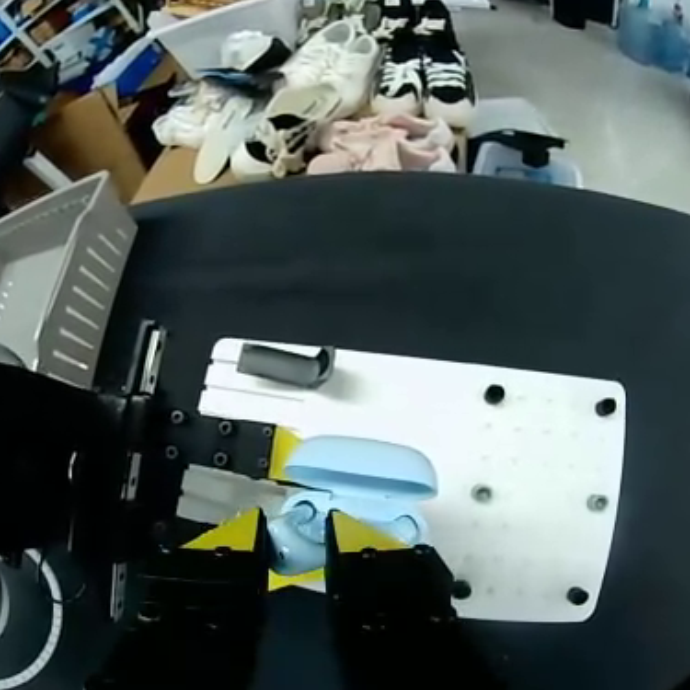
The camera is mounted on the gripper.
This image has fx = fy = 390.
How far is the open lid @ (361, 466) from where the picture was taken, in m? 0.109m
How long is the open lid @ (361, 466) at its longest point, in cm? 4.3cm
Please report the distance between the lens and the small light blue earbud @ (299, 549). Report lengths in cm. 10.0cm
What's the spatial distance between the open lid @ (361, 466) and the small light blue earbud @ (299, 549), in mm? 30mm
